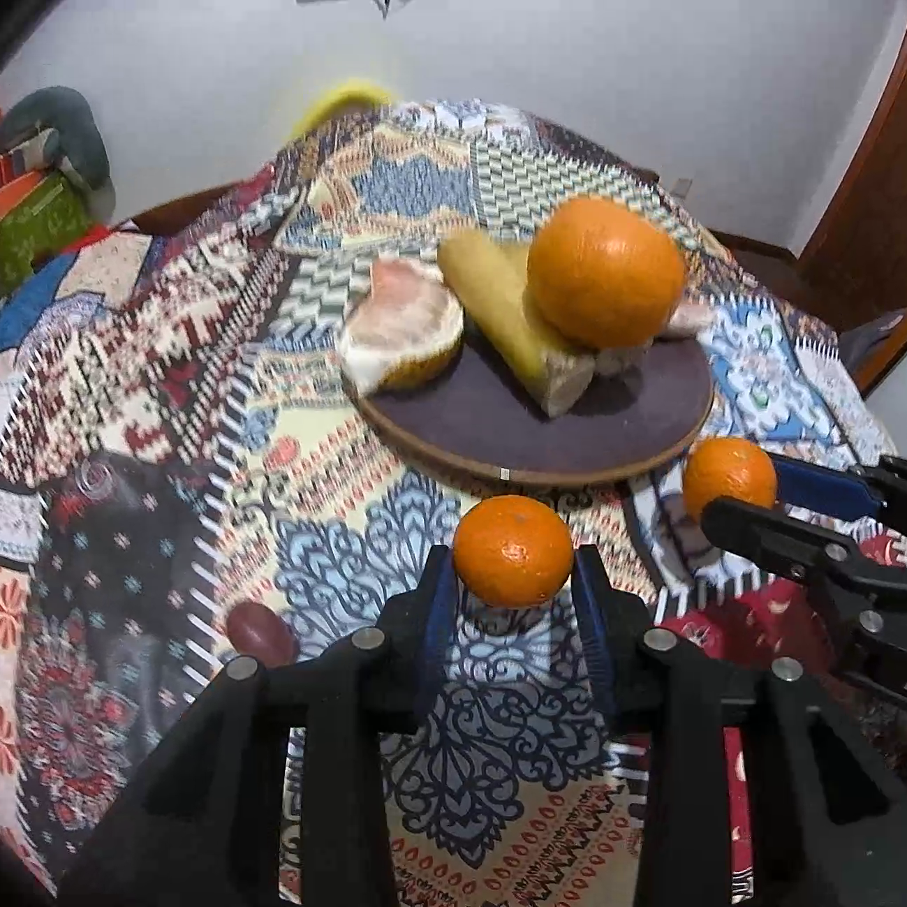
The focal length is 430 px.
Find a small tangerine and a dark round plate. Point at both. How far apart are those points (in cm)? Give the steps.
Small tangerine: at (514, 549), depth: about 10.7 cm
Dark round plate: at (628, 457), depth: about 17.2 cm
Difference across the image: about 5.1 cm
Depth difference = 17.2 - 10.7 = 6.5 cm
Straight-line distance = sqrt(difference across the image^2 + depth difference^2) = sqrt(5.1^2 + 6.5^2) = 8.3 cm
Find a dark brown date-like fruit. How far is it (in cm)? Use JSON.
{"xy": [259, 632], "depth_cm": 11.1}
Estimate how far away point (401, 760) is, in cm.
10.5
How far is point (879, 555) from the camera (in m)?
0.200
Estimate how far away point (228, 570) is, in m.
0.128
